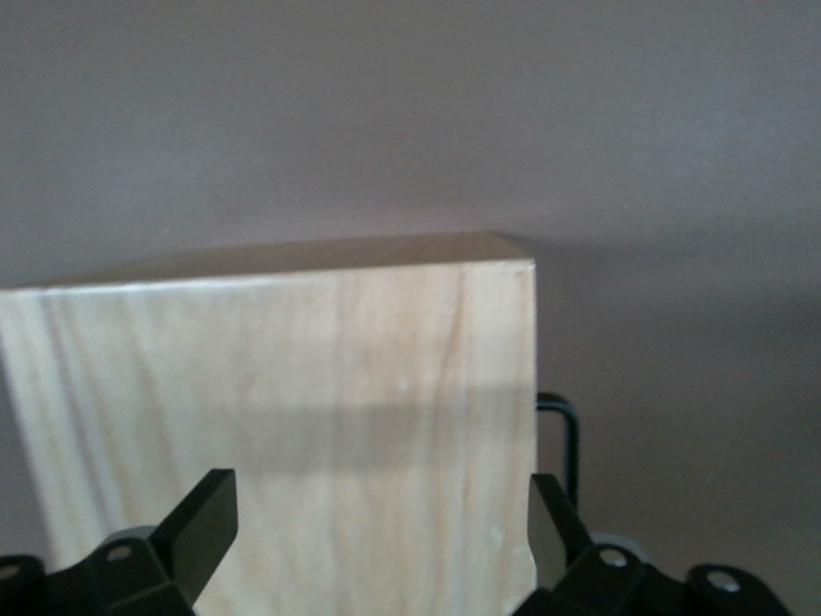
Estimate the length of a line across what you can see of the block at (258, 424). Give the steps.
Actual size ≈ 25.7 cm
Endpoints: (19, 424), (534, 424)
Size in the image = 534 − 19 = 515 px
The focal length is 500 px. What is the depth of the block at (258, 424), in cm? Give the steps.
Depth = focal length × actual size ÷ size in the image = 500 × 25.7 ÷ 515 = 25.0 cm
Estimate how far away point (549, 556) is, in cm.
12.8
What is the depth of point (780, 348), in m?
0.434
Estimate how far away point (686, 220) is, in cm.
41.3
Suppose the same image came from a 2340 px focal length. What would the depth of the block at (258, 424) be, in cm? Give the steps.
Depth = focal length × actual size ÷ size in the image = 2340 × 25.7 ÷ 515 = 116.8 cm
